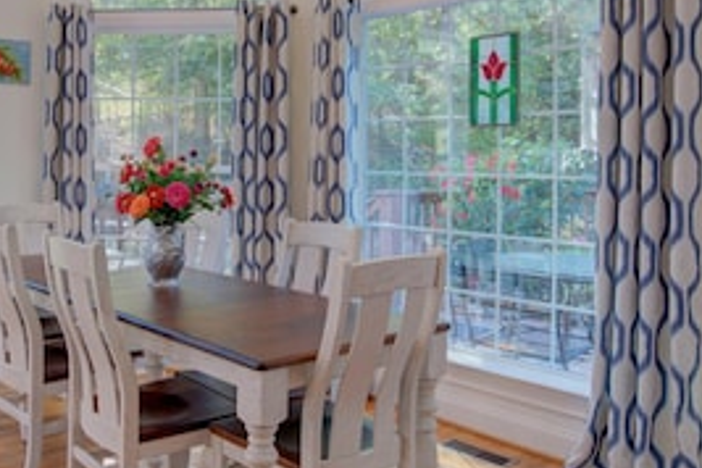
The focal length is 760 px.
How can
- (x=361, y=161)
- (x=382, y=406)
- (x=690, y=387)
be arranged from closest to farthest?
(x=382, y=406) → (x=690, y=387) → (x=361, y=161)

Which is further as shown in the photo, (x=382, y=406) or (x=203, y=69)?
(x=203, y=69)

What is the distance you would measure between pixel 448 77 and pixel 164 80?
5.70 feet

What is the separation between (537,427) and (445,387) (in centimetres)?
51

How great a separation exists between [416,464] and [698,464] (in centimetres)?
113

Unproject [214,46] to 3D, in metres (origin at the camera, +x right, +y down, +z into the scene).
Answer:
(-0.83, -1.14, 4.43)

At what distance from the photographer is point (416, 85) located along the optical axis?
13.1 feet

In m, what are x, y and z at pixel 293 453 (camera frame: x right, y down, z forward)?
(-0.17, 0.59, 2.16)

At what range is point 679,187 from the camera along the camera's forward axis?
2921mm

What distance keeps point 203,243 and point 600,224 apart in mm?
1751

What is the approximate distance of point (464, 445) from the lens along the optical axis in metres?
3.62

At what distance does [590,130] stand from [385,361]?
5.49ft

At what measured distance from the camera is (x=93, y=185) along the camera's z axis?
438cm

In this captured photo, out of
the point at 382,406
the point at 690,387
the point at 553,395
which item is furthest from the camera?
the point at 553,395

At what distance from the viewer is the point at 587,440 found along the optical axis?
323 centimetres

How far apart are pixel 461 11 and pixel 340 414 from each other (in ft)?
7.65

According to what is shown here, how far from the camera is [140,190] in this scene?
2.82m

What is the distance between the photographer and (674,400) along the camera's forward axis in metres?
3.01

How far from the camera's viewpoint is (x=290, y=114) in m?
4.33

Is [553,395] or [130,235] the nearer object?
[553,395]

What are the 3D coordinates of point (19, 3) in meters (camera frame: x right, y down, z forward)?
(-1.99, -1.38, 4.23)

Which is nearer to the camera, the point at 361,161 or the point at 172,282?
the point at 172,282

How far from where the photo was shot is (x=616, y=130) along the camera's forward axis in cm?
304
